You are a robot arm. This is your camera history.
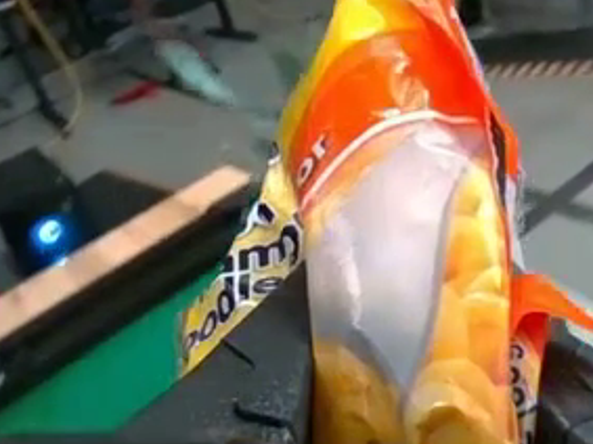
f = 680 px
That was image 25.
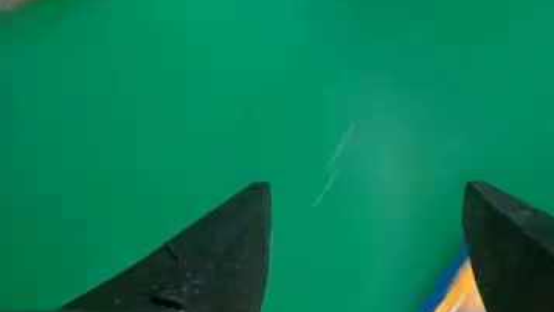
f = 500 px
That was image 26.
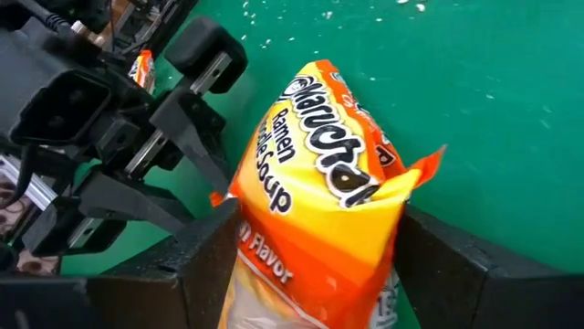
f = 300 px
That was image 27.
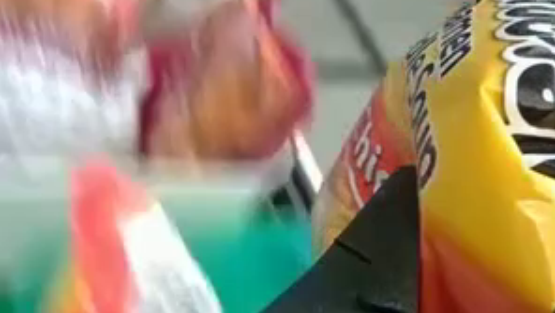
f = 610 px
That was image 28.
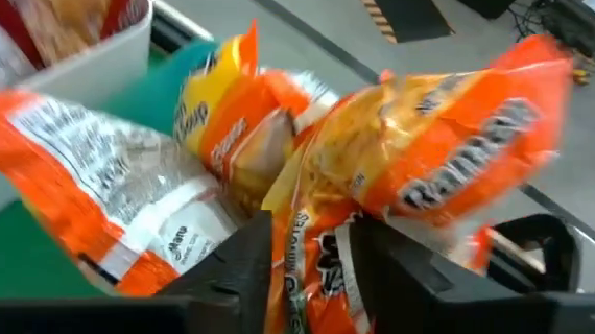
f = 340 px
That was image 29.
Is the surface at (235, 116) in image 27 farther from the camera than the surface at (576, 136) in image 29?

no

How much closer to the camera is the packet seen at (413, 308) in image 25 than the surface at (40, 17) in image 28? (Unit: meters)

0.20 m

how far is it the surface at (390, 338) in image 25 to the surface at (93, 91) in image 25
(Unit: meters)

5.15 m

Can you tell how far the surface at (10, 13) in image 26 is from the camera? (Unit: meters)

0.35 m

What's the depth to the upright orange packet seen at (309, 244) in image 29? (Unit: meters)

0.09 m

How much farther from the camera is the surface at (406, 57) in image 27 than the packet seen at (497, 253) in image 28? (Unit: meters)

0.08 m

